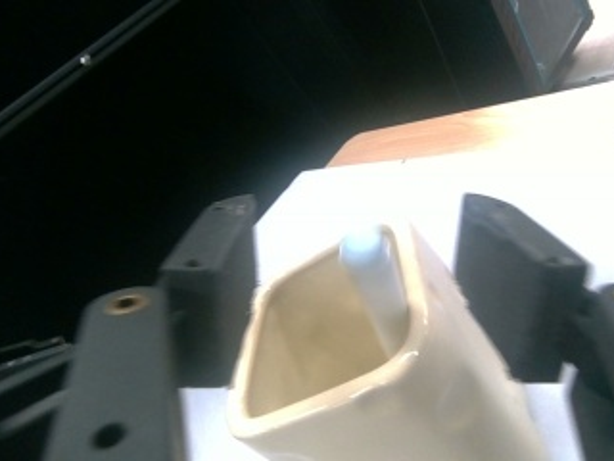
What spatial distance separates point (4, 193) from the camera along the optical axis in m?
0.979

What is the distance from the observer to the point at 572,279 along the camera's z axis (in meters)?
0.072

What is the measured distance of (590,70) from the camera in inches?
60.11

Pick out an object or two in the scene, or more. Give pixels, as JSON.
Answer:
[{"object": "white stick", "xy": [377, 279]}]

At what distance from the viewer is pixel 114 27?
40.87 inches

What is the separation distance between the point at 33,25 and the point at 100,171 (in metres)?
0.343

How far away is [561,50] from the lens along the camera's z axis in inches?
60.55

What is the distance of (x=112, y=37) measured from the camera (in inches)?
40.85

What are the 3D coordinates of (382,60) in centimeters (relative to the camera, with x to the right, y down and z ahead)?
(24.7, -54.8, 133.2)

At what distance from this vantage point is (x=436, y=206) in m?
0.337

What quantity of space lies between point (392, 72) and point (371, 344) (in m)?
1.308

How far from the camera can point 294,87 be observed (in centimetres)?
128.8

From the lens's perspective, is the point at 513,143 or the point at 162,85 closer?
the point at 513,143

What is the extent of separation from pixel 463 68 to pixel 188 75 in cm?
87.4

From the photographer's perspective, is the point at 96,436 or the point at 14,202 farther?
the point at 14,202

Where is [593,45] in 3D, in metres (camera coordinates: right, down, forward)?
(1.174, -0.758, 1.633)

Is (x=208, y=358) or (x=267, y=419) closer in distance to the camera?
(x=208, y=358)

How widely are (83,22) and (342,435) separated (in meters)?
1.168
